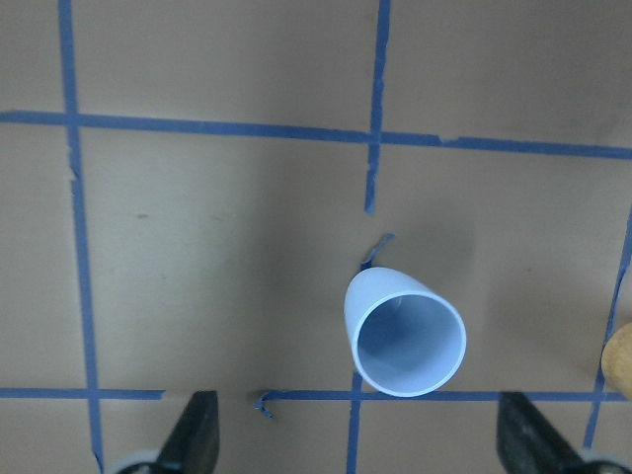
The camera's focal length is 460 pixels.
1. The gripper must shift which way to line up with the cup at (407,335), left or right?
Confirmed: right.
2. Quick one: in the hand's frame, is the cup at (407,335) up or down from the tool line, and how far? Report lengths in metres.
You'd move 0.048m down.
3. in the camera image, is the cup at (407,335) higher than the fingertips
Yes.
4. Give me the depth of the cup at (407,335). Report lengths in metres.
Roughly 0.382m from the viewpoint.
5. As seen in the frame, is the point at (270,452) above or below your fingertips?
In the frame, the point at (270,452) is below the fingertips.
